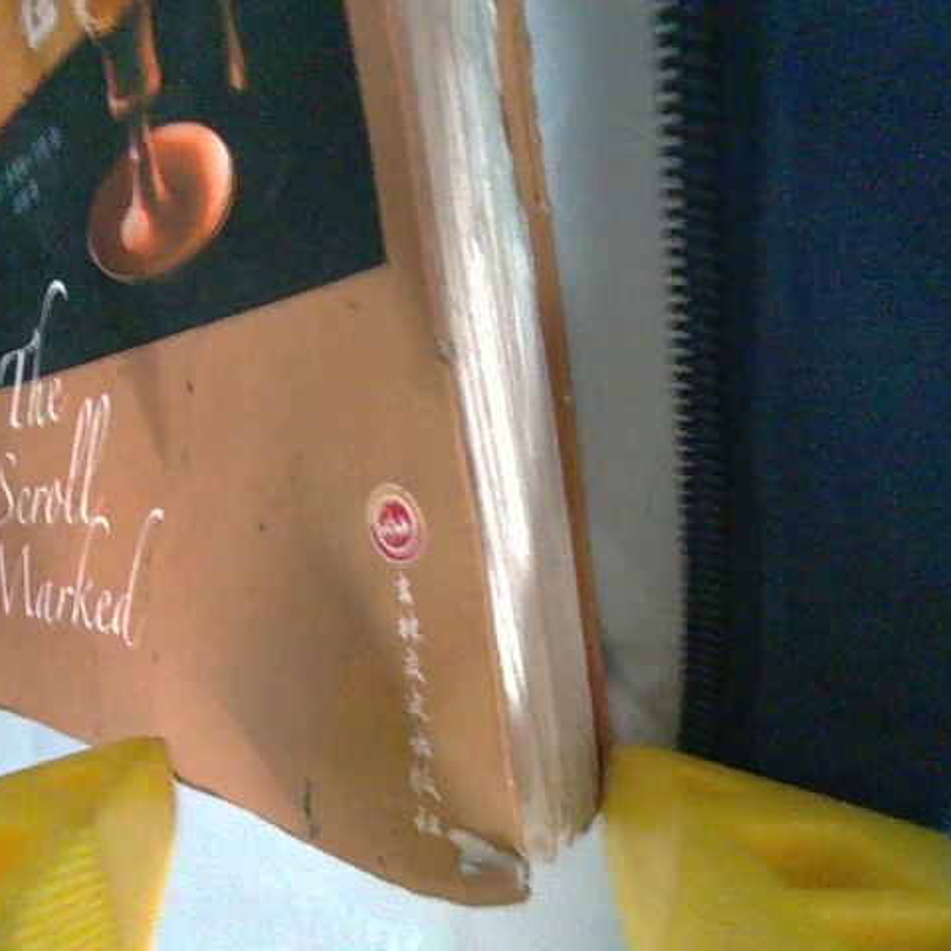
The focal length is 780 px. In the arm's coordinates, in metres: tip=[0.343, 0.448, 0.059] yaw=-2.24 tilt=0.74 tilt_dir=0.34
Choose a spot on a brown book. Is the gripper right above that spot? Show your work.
Brown book: at (234, 282)
Spot straight below the gripper: (391, 782)
Offset right in the image ≈ -0.009 m
Offset up in the image ≈ 0.058 m
Image right, in the arm's axes = (cos(yaw), sin(yaw)) = (cos(-2.24), sin(-2.24)) = (-0.620, -0.784)
Image up, in the arm's axes = (-sin(yaw), cos(yaw)) = (0.784, -0.620)
Move = offset right × image right + offset up × image up = -0.009 × (-0.620, -0.784) + 0.058 × (0.784, -0.620) = (0.051, -0.029) m
New position = tip + move = (0.343, 0.448) + (0.051, -0.029) = (0.394, 0.419) m
Length of the move = √(0.051² + (-0.029)²) = 0.059 m
Lined up (within 0.02 m)? 0.059 ≥ 0.02, so no
